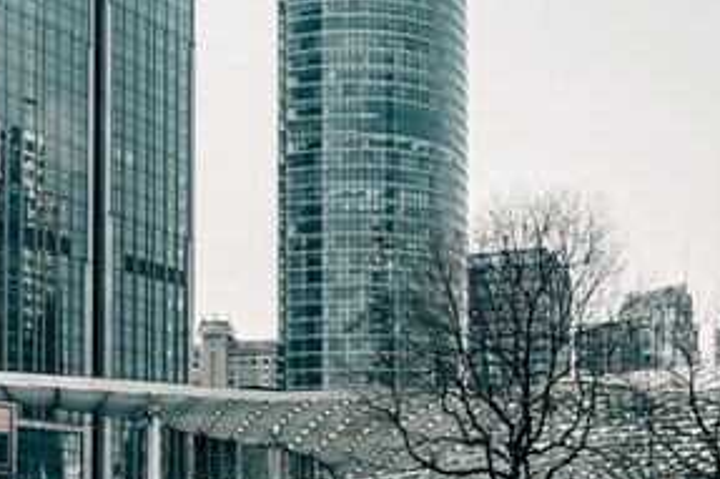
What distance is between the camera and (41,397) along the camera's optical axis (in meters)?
36.8

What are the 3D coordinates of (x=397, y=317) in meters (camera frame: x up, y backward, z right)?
(-2.19, -40.02, 1.04)

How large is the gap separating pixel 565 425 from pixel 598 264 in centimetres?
1601

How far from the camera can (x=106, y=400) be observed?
1511 inches

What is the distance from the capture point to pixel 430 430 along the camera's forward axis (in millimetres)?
50464

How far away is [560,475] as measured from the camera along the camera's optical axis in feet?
186

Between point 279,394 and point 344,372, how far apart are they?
403cm

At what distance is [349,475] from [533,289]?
2670 centimetres

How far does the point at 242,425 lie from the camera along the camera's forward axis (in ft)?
149

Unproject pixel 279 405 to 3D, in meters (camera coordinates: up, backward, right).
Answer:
(-4.95, -42.19, -2.39)

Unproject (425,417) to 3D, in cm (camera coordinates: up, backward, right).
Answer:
(-596, -4759, 217)

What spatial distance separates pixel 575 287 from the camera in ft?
121

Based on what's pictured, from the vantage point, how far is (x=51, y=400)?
37187mm

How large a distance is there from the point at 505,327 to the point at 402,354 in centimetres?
311

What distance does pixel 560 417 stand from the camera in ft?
167

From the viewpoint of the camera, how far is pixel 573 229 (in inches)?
1450

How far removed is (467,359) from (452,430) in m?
13.7
